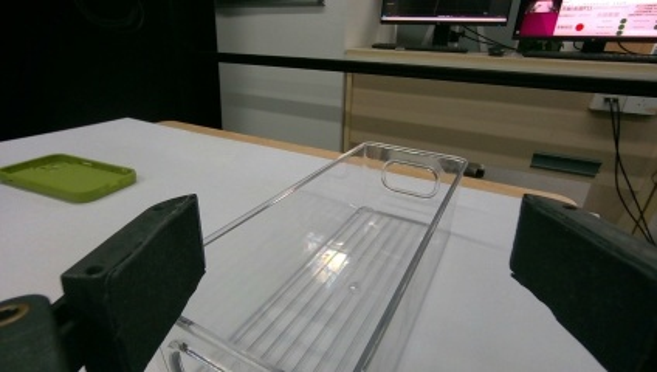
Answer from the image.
[request] Could you check which is nearer to the camera, the monitors at (x=588, y=16) or the point at (x=151, y=220)?
[reply] the point at (x=151, y=220)
[request] distance from camera to the point at (x=411, y=95)?
[reply] roughly 1426 millimeters
[request] Is the point at (x=392, y=210) at a shallower depth than the point at (x=157, y=168)?
[reply] yes
[request] I want to know how far the point at (x=349, y=104) is from the camera.
[reply] roughly 1569 millimeters
[request] Find which of the point at (x=371, y=222) and the point at (x=310, y=73) lies farther from the camera.
[reply] the point at (x=310, y=73)
